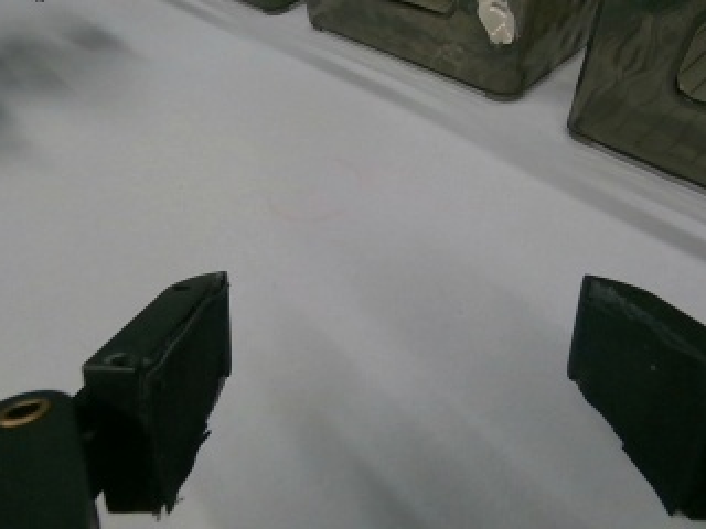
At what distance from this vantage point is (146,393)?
62 millimetres

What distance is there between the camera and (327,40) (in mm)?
282

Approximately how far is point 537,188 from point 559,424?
0.094 metres

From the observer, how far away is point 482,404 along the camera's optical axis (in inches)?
5.20

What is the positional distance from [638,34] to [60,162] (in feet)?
0.822

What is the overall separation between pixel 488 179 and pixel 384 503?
12.6cm

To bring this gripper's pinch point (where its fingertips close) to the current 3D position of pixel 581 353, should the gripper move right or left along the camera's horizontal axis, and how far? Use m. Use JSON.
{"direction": "right", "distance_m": 0.036}

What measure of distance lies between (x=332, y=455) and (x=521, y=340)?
6.5 cm

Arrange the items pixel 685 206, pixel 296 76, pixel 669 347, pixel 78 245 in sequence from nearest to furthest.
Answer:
pixel 669 347 → pixel 685 206 → pixel 78 245 → pixel 296 76

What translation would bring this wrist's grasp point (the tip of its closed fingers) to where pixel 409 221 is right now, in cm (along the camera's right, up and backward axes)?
(1.2, 2.3, -6.8)

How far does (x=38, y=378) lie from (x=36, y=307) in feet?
0.106

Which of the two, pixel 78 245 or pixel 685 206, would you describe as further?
pixel 78 245

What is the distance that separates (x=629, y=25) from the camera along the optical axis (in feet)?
0.528

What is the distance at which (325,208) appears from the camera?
0.624 feet

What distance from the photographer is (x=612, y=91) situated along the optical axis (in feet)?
0.585

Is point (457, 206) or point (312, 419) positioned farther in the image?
point (457, 206)

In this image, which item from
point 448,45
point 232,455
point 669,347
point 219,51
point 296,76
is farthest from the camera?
point 219,51

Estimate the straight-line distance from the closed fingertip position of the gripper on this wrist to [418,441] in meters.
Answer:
0.044

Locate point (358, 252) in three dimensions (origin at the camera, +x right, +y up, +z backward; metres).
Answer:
(0.002, 0.004, -0.173)

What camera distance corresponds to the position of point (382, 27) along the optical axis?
0.824ft

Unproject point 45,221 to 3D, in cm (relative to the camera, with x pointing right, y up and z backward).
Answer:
(-13.2, 1.8, -20.4)

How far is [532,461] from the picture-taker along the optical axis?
12.1cm

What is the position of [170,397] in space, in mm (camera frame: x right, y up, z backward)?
(-26, -19, -68)

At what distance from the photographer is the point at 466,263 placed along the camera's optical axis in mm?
165

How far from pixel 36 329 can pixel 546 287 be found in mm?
174

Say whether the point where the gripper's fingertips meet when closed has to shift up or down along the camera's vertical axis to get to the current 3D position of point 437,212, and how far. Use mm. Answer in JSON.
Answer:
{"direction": "up", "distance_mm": 26}

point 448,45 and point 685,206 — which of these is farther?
point 448,45
